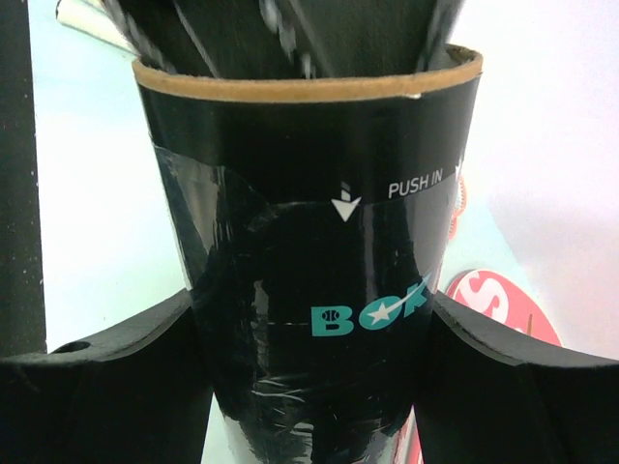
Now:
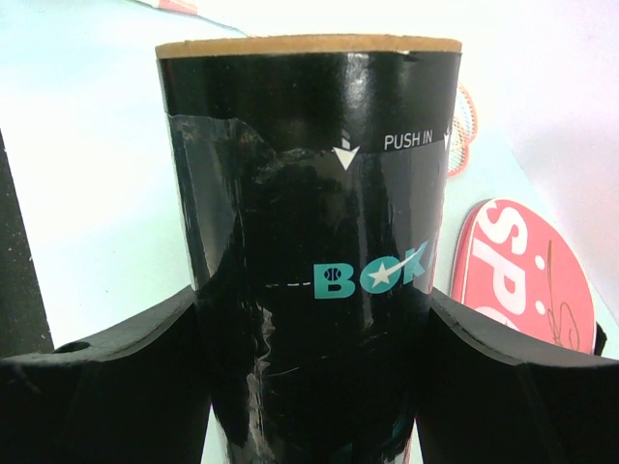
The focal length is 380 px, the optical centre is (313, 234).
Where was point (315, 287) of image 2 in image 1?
moved
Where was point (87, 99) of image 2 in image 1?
[115, 147]
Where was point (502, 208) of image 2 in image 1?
[484, 278]
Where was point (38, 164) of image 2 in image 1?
[63, 199]
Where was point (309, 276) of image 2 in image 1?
moved
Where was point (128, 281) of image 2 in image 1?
[124, 312]
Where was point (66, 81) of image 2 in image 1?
[99, 131]
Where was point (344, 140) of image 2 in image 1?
moved
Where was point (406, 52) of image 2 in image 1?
moved
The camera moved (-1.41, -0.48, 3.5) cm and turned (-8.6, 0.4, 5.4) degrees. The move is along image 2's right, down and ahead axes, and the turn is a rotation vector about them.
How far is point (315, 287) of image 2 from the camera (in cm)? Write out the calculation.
Match in image 1: it moved, so can't triangulate
Depth ≈ 7.2 cm
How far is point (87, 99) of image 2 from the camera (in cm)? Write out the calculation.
Match in image 1: (115, 147)
Lens distortion: small
Without the rotation = (115, 147) rotated by (8.6, -0.4, -5.4) degrees = (92, 105)
Parallax in y = 105 − 99 = 6 px, too small to triangulate
Depth ≈ 37.5 cm
